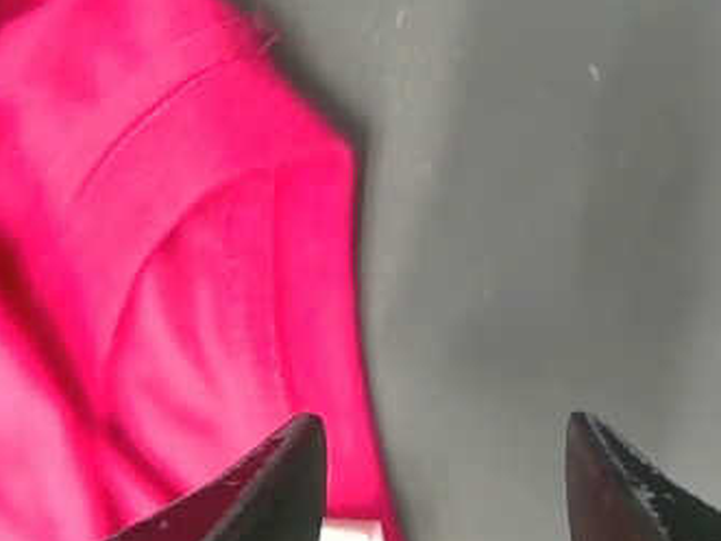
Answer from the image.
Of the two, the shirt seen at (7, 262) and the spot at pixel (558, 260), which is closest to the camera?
The spot at pixel (558, 260) is the nearer one.

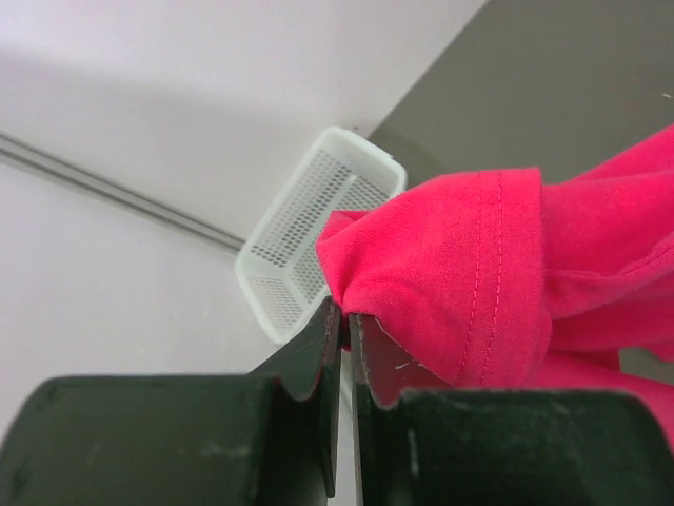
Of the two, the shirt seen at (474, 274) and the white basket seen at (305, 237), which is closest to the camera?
The shirt is the nearer one.

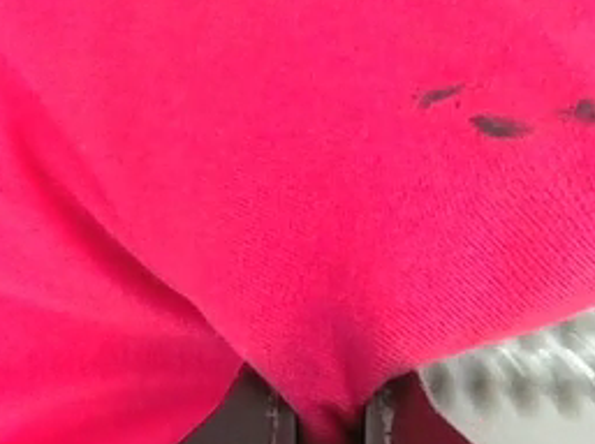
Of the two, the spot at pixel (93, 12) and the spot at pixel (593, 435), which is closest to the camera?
The spot at pixel (93, 12) is the nearer one.

